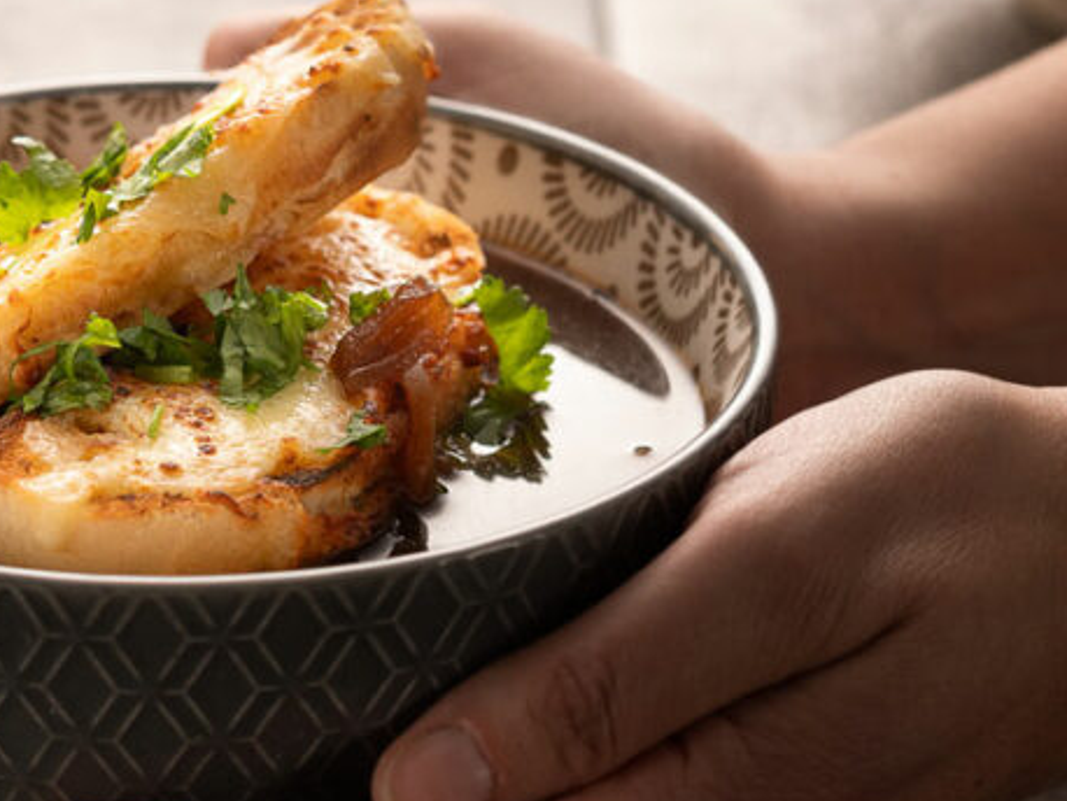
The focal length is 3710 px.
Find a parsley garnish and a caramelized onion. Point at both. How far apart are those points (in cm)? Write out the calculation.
Parsley garnish: pixel (187, 357), depth ≈ 50.0 cm
Caramelized onion: pixel (406, 371), depth ≈ 49.4 cm
Gap in the image plane ≈ 2.9 cm
Depth gap = 50.0 − 49.4 = 0.6 cm
Distance = √(gap in the image plane² + depth gap²) = √(2.9² + 0.6²) = 3.0 cm
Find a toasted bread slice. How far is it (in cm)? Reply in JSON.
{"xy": [143, 245], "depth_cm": 49.7}
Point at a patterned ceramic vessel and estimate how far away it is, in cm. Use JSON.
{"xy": [96, 657], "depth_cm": 44.9}
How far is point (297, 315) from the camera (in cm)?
49.8
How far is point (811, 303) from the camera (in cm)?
63.0
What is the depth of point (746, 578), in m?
0.464
